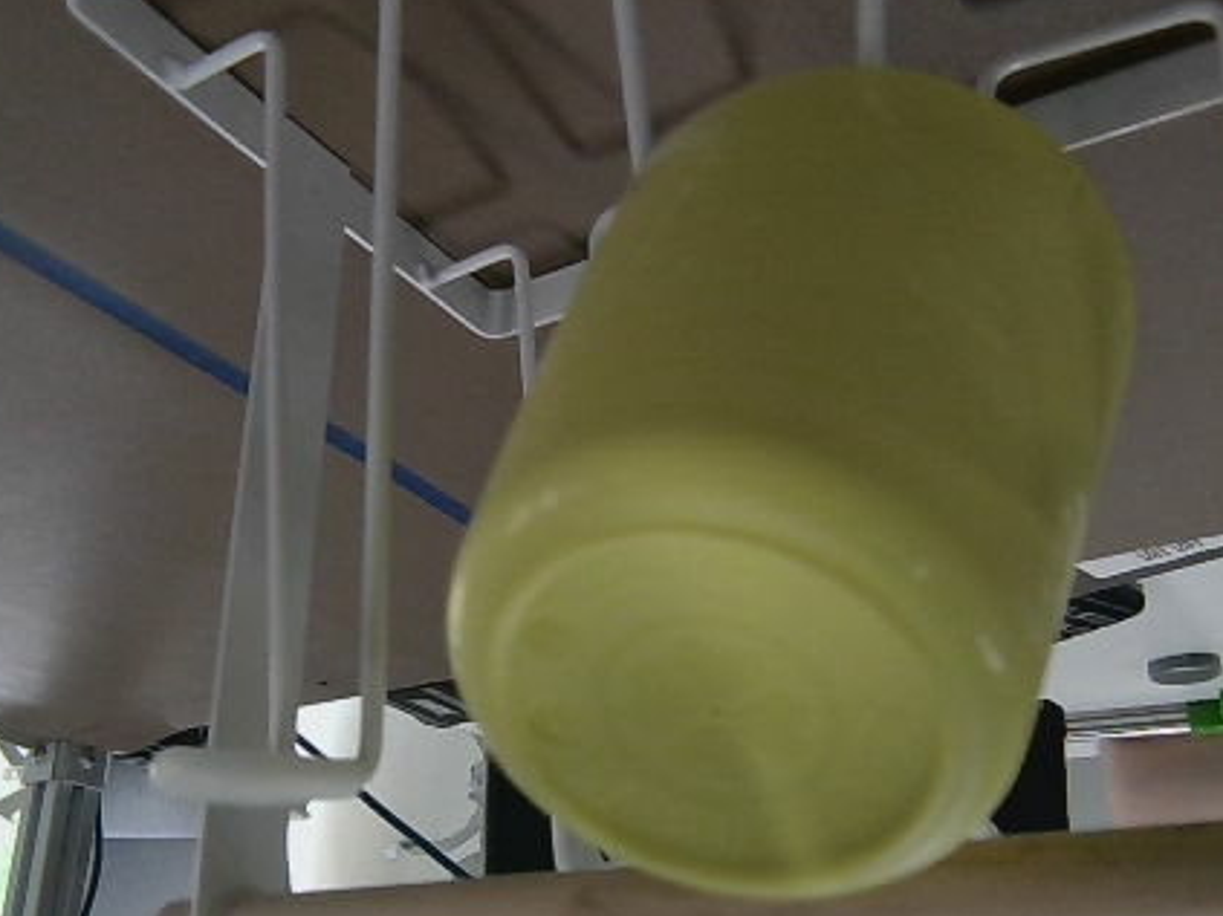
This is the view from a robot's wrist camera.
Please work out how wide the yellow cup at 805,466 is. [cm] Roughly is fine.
5 centimeters
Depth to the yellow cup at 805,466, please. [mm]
103 millimeters
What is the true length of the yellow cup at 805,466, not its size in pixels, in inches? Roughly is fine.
3 inches
